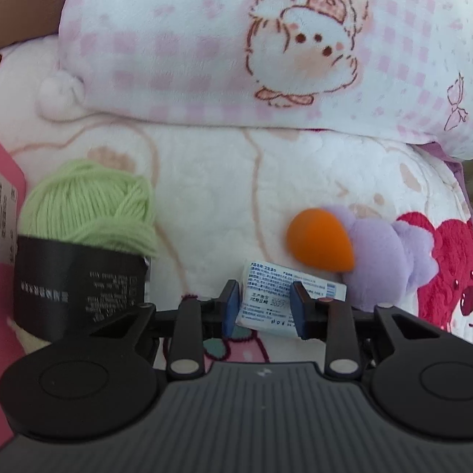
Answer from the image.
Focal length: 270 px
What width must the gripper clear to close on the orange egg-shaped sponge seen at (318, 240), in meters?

0.044m

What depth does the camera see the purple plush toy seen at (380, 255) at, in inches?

7.3in

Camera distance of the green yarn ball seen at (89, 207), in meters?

0.095m

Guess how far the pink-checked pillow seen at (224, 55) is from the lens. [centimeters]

15.2cm

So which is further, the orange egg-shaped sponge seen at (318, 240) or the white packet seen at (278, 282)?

the orange egg-shaped sponge

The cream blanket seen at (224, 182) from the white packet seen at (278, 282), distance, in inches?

3.2in

